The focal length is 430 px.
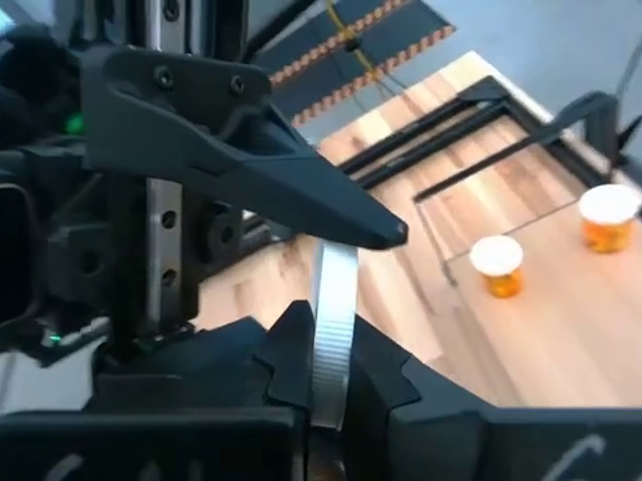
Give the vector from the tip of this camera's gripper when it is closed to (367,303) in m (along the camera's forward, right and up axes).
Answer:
(0.527, 0.065, -0.073)

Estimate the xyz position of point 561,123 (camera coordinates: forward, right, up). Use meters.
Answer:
(0.631, 0.332, 0.163)

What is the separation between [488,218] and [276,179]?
0.584 meters

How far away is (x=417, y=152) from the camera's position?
2.444 ft

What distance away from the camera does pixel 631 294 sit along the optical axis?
46.0 cm

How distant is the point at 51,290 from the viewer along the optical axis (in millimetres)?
126

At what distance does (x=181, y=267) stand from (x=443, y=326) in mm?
483

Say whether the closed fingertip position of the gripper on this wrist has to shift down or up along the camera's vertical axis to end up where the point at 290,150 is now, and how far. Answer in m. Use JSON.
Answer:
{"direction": "up", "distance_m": 0.045}

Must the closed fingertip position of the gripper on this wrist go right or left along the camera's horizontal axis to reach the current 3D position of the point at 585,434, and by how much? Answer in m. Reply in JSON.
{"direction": "right", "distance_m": 0.021}

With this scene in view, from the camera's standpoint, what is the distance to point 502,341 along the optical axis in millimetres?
486

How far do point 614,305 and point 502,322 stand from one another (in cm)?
10.5

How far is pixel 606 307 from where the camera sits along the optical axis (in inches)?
18.20

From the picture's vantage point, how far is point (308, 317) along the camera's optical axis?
0.094 m

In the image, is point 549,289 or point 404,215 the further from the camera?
point 404,215

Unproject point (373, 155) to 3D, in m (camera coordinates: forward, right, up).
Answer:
(0.779, 0.092, 0.151)

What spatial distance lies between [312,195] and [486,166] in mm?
642

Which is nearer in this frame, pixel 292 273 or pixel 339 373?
pixel 339 373

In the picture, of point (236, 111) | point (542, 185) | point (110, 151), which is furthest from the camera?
point (542, 185)

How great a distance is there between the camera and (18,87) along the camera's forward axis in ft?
0.557

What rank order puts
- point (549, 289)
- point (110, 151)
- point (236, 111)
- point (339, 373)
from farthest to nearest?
point (549, 289) > point (236, 111) > point (110, 151) > point (339, 373)

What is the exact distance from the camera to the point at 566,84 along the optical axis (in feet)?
6.018

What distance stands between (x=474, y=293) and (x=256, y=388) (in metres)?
0.508

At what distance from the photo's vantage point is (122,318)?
0.450ft

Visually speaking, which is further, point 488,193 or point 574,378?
point 488,193

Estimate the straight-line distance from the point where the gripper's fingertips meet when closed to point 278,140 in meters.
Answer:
0.053

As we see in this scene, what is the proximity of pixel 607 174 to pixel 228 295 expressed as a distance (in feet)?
1.946

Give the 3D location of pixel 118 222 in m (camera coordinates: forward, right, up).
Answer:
(0.126, -0.062, 0.006)
